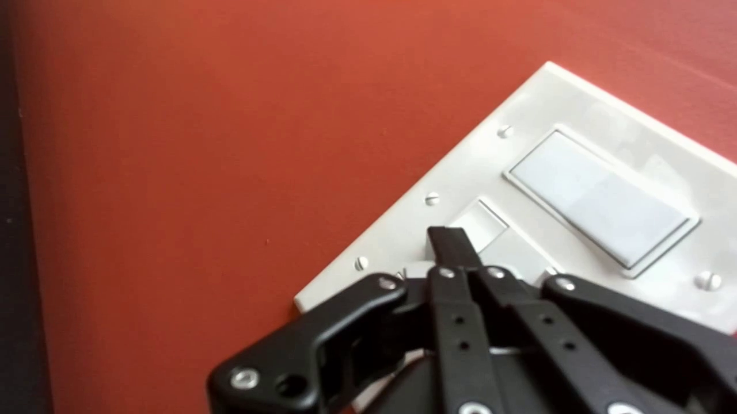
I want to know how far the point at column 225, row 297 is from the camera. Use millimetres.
230 mm.

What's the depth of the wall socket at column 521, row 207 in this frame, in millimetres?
175 mm.

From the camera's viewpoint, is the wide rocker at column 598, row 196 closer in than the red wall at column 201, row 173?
Yes.

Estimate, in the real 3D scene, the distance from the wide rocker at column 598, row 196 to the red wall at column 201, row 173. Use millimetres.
229 mm.

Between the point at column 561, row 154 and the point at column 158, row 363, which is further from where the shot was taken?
The point at column 158, row 363.

